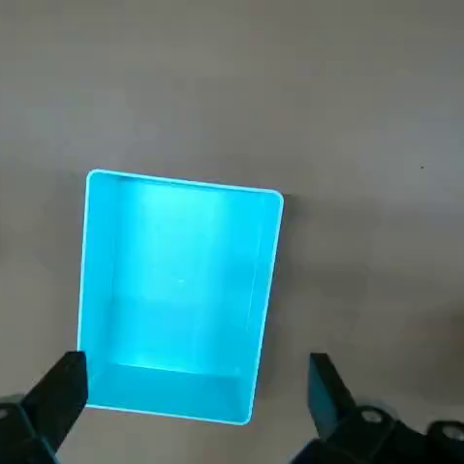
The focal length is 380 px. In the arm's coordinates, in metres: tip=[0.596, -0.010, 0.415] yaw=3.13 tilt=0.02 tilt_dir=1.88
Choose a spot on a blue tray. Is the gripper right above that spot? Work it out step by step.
Blue tray: pixel (179, 289)
Going straight down, the gripper lands at: (217, 231)
Gap right in the picture ≈ -0.059 m
Gap up in the picture ≈ -0.088 m
Picture right, in the arm's axes = (cos(yaw), sin(yaw)) = (cos(3.13), sin(3.13)) = (-1.000, 0.012)
Picture up, in the arm's axes = (-sin(yaw), cos(yaw)) = (-0.012, -1.000)
Move = gap right · picture right + gap up · picture up = -0.059 · (-1.000, 0.012) + (-0.088) · (-0.012, -1.000) = (0.060, 0.087) m
Goal = tip + move = (0.596, -0.010) + (0.060, 0.087) = (0.656, 0.077) m
Distance to move = √(0.060² + 0.087²) = 0.106 m
Lined up (within 0.02 m)? 0.106 ≥ 0.02, so no
